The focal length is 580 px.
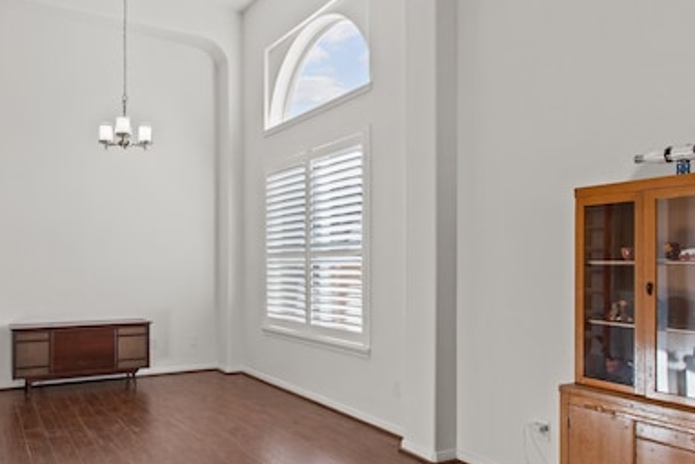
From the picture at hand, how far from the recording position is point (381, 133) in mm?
4879

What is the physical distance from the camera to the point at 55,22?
6218mm

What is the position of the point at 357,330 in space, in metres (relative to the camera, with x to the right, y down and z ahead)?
(0.07, 0.87, 5.07)

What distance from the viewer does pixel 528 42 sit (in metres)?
3.69

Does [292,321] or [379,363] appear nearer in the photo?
[379,363]

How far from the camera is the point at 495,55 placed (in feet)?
12.8

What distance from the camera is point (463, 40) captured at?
13.5 feet

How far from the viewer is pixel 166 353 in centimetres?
672

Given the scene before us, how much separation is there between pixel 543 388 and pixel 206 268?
467 cm

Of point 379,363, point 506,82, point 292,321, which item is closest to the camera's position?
point 506,82

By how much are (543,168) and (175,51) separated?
16.7 ft

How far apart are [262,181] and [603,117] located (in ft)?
13.5

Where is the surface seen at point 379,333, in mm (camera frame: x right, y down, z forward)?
(248, 854, 4819)

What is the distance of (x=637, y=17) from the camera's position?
314 cm

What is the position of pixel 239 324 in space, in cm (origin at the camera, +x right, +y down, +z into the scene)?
(-135, 115, 696)

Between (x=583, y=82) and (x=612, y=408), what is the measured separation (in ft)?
5.67

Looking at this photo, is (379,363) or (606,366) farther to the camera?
(379,363)

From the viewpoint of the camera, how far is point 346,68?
5.60 m

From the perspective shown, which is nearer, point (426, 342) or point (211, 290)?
point (426, 342)

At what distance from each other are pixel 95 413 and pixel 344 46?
412 centimetres

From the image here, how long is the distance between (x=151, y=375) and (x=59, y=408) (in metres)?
1.57

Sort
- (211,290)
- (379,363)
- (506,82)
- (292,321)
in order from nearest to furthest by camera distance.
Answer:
1. (506,82)
2. (379,363)
3. (292,321)
4. (211,290)

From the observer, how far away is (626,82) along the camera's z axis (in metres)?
3.16
